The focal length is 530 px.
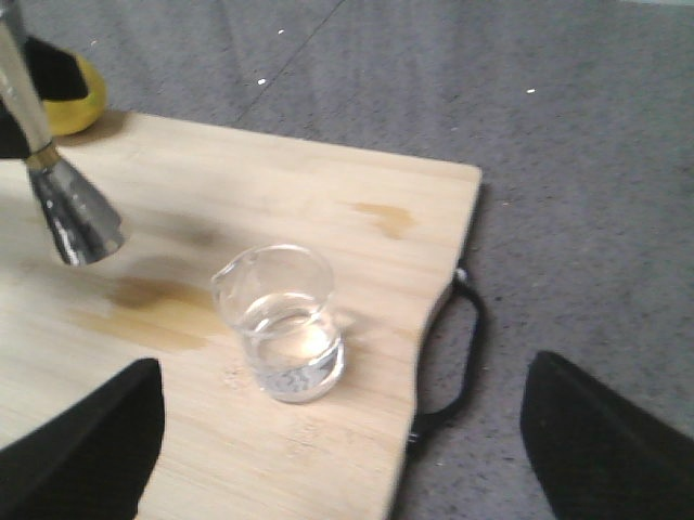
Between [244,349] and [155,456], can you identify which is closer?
[155,456]

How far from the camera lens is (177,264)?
30.9cm

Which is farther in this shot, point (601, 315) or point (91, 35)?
point (91, 35)

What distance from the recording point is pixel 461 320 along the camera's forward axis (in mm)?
287

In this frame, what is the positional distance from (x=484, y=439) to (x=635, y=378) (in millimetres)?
81

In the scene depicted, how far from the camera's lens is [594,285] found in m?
0.297

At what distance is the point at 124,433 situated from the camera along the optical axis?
95 mm

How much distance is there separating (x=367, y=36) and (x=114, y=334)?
384 millimetres

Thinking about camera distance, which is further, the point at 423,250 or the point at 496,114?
the point at 496,114

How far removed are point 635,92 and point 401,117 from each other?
185 mm

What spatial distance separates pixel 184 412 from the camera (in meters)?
0.244

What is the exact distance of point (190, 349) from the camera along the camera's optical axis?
26.7cm

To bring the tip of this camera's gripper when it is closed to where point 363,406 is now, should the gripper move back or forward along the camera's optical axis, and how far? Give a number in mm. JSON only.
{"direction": "forward", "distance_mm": 122}

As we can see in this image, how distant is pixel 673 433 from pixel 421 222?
0.790ft

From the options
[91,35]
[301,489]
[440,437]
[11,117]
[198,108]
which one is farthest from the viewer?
[91,35]

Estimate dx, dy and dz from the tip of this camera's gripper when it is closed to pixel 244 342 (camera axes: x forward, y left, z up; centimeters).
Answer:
(11.4, 4.7, -0.9)

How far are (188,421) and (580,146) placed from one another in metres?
0.315

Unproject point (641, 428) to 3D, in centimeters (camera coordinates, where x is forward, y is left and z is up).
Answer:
(8.2, -4.4, -2.7)

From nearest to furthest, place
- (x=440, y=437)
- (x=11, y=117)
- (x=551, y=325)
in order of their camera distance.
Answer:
(x=11, y=117) → (x=440, y=437) → (x=551, y=325)

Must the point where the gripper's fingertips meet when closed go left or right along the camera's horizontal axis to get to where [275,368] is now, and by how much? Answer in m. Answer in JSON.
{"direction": "left", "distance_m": 0.034}

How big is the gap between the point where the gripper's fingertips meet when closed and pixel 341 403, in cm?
13.0

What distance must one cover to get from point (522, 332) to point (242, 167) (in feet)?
0.697

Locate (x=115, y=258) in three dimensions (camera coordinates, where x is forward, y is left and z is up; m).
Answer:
(0.316, 0.139, -0.006)

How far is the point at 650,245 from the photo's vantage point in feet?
1.029

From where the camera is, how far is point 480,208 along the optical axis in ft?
1.138

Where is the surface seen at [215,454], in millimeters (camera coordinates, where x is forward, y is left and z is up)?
(229, 58, -88)

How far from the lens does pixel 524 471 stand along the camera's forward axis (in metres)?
0.231
